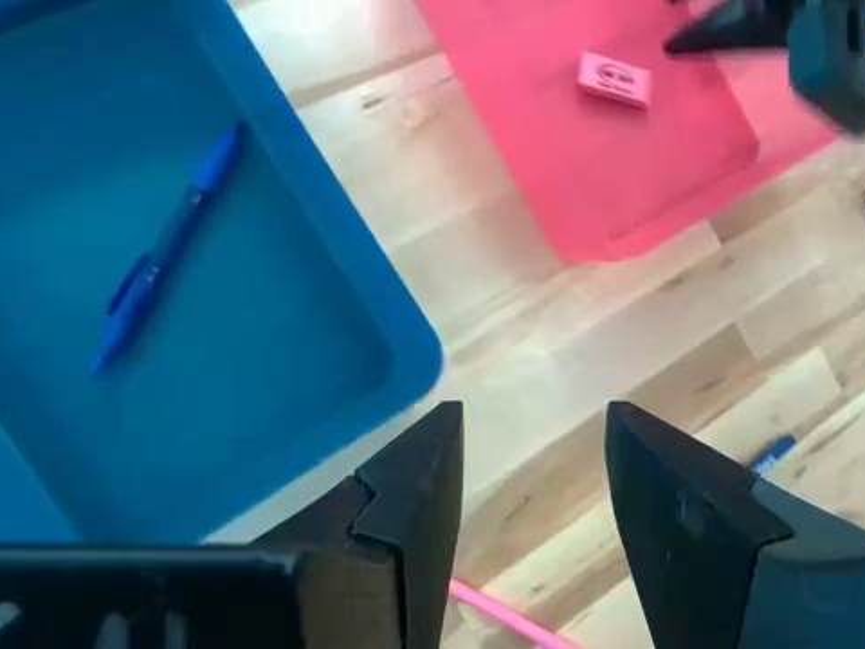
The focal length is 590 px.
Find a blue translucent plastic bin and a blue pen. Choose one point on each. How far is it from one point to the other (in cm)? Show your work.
Blue translucent plastic bin: at (80, 98), depth ≈ 27.8 cm
Blue pen: at (132, 303), depth ≈ 26.9 cm
Offset in the image plane ≈ 10.4 cm
Depth offset = 27.8 − 26.9 = 0.9 cm
Straight-line distance = √(offset in the image plane² + depth offset²) = √(10.4² + 0.9²) = 10.4 cm
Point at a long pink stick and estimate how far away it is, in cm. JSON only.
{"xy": [464, 594], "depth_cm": 30.3}
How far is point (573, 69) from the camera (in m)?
0.352
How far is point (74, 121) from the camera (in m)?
0.277
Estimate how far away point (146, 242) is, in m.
0.280
